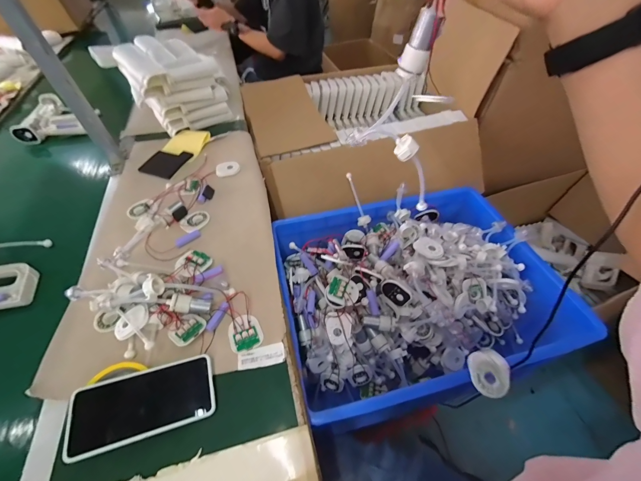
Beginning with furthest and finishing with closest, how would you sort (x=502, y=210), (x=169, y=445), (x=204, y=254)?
(x=502, y=210) → (x=204, y=254) → (x=169, y=445)

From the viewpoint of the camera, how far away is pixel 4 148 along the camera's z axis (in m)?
0.870

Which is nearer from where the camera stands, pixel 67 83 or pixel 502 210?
pixel 67 83

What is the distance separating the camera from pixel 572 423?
101.4 cm

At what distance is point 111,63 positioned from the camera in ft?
2.504

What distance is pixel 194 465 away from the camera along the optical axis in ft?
1.145

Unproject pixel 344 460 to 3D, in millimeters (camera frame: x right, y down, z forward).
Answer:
(44, 403, 521)

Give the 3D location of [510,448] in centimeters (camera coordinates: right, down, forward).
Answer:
(68.6, 74.8, 102.0)

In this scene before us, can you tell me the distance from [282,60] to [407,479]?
4.835 ft

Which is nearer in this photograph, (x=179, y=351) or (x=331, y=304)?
(x=179, y=351)

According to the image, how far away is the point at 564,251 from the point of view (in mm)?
1306

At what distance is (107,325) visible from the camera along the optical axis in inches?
17.70

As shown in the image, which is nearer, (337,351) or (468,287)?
(337,351)

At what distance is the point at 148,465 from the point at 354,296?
37.0 cm

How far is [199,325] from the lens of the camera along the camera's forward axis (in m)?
0.438

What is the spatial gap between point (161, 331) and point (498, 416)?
1.228 meters

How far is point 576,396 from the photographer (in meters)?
1.032

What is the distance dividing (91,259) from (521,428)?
56.39 inches

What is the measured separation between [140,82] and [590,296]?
161.5cm

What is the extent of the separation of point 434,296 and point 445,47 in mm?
730

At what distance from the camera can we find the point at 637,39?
0.698ft

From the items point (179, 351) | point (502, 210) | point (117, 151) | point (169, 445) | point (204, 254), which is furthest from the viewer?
point (502, 210)

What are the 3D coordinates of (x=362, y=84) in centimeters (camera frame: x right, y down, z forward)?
(15.7, -58.0, 105.6)
